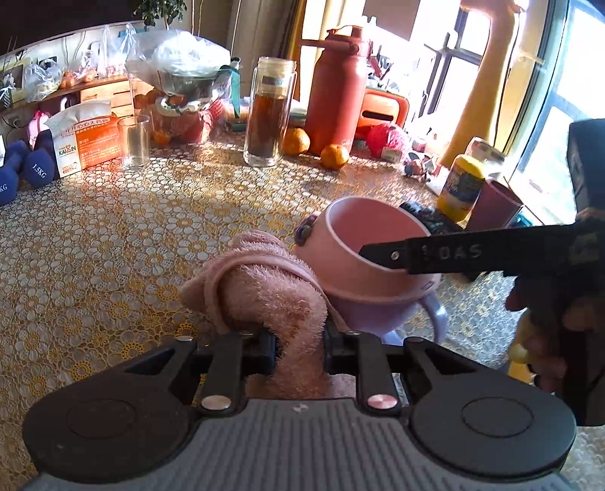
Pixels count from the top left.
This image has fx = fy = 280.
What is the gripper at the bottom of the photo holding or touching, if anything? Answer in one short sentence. It is holding a fuzzy pink cloth between its jaws.
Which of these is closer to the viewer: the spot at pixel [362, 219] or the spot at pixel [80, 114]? It looks like the spot at pixel [362, 219] is nearer.
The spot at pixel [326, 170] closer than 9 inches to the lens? No.
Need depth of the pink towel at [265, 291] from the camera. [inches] Roughly 4.6 inches from the viewpoint.
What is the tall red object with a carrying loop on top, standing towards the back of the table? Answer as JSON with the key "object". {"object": "water bottle"}
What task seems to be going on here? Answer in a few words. Wiping a cup with a towel
